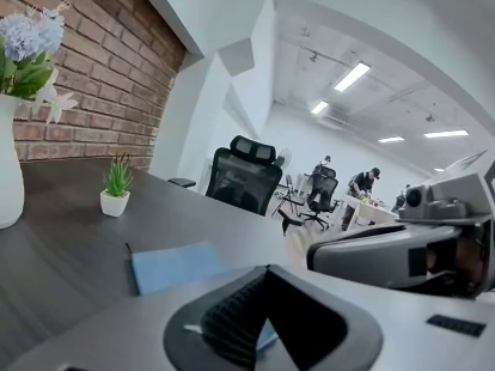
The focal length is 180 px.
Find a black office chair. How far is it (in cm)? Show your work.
Location: (242, 175)
Edges: (211, 162), (277, 184)
Size in pixels = sqrt((277 - 211)**2 + (184 - 162)**2) = 70 px
Physical size ~ 49.7 cm
Depth = focal length * physical size / size in pixels = 180 * 49.7 / 70 = 127.8 cm
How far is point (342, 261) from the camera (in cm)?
9.5
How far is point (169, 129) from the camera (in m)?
0.97
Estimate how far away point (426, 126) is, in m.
3.49
